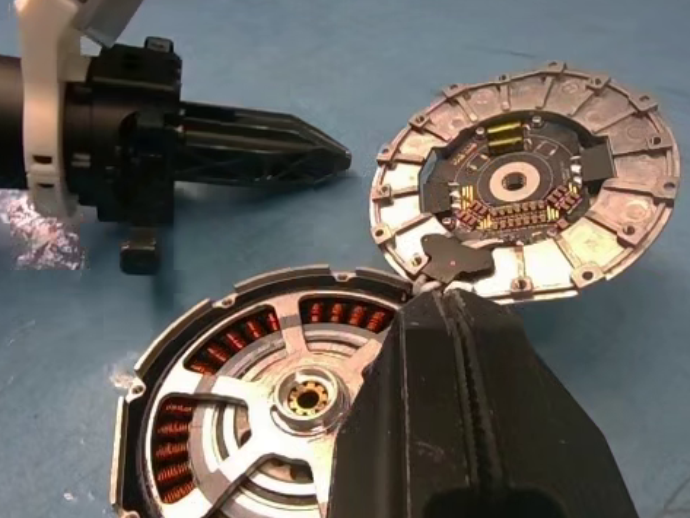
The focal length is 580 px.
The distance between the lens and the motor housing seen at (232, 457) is 0.140 m.
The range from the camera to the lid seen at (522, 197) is 0.175 m.
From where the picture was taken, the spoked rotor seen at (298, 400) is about 0.150 m away.
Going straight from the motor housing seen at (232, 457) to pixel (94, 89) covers 0.141 m.
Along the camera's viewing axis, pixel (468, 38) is 0.341 m out.
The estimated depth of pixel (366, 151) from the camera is 0.269 m.
